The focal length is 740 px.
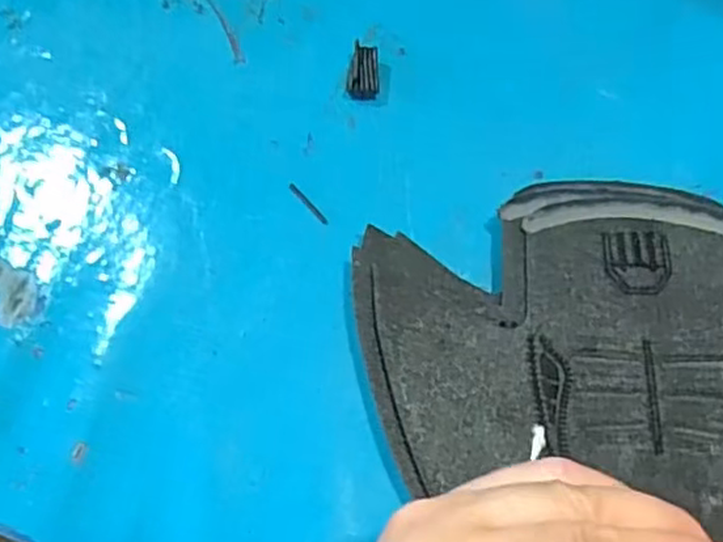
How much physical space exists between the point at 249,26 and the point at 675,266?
0.706 feet

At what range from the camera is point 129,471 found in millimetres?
288

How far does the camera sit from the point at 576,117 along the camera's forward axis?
326 millimetres

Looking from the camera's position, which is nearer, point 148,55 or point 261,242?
point 261,242

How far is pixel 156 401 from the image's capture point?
295mm

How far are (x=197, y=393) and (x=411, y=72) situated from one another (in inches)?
6.62

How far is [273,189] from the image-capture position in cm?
31.7

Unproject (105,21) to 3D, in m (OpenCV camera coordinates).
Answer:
(-0.118, -0.115, 0.349)

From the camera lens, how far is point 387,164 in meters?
0.320

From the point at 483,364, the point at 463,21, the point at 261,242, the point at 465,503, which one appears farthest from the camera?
the point at 463,21

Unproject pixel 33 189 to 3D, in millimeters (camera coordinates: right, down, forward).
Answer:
(-137, -34, 319)

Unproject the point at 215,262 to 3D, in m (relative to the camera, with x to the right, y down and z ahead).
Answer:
(-0.060, -0.004, 0.308)

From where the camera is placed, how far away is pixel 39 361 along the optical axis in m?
0.298

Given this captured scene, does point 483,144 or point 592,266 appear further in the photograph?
point 483,144

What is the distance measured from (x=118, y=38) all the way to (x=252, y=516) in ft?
0.727

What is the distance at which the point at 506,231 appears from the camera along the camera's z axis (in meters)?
0.295

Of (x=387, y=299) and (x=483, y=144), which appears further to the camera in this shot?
(x=483, y=144)

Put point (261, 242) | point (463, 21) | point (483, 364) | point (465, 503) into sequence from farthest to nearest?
1. point (463, 21)
2. point (261, 242)
3. point (483, 364)
4. point (465, 503)

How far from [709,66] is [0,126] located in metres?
0.317

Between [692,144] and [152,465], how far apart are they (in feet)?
0.863

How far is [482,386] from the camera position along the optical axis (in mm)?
273

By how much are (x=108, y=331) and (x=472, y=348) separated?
0.478 ft

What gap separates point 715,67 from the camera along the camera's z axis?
0.328m
